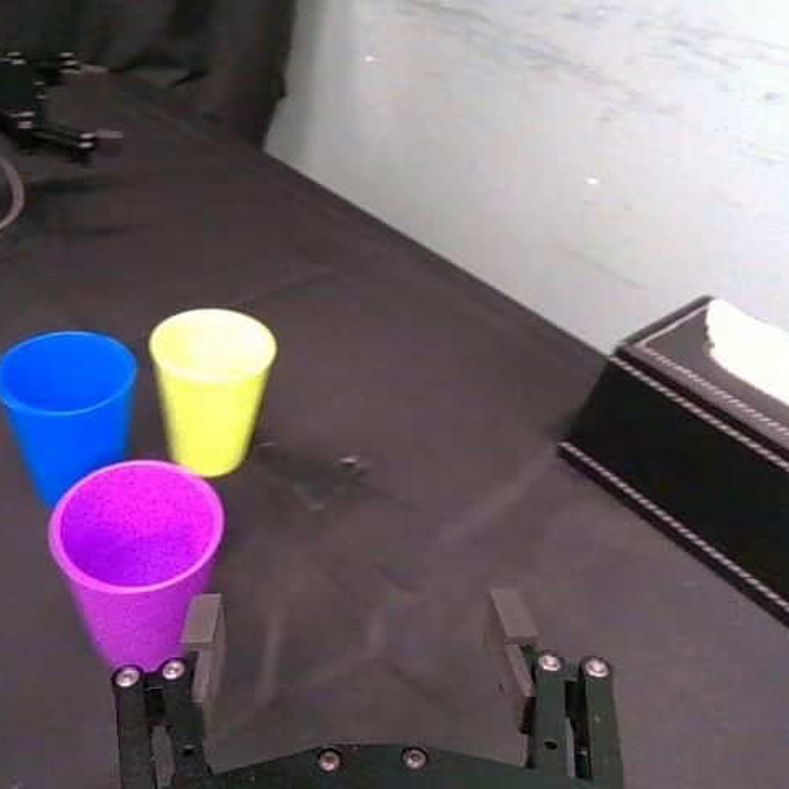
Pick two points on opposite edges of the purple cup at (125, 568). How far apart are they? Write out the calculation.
Physical span ≈ 6.2 cm
Edges: (72, 594), (224, 522)
Span in pixels = sqrt((224 - 72)^2 + (594 - 522)^2) = 168 px
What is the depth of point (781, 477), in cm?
33.6
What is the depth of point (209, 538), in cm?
27.2
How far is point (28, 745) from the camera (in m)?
0.261
